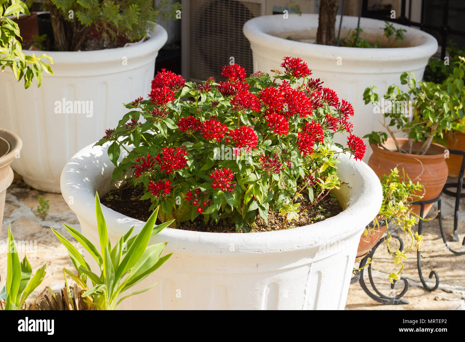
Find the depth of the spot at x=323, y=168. About 155.0 cm.
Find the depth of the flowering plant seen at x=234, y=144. About 136.7 cm.
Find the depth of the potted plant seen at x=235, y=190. About 138.9 cm.
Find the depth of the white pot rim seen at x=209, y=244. About 132.9 cm.
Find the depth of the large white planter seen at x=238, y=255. About 133.5 cm.
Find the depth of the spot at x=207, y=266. About 135.5 cm.
